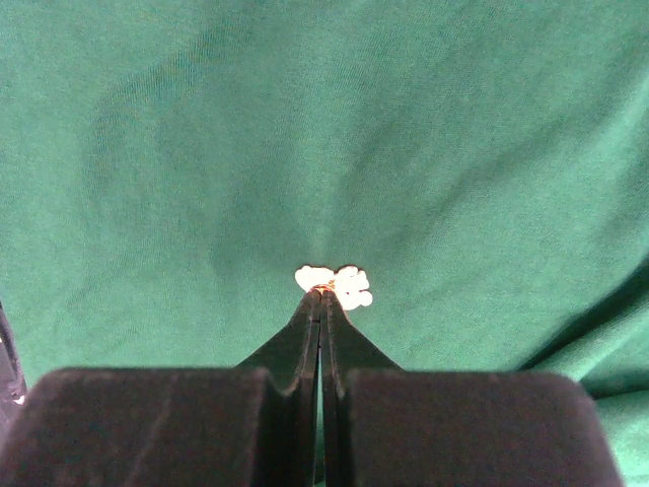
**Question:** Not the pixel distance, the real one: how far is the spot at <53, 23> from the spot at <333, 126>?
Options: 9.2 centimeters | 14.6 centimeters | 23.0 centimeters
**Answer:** 9.2 centimeters

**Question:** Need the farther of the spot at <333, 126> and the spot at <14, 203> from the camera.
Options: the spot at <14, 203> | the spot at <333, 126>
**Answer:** the spot at <14, 203>

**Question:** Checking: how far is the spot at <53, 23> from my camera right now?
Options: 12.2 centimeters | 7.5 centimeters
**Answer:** 12.2 centimeters

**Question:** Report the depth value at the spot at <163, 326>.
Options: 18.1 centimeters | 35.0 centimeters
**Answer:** 18.1 centimeters

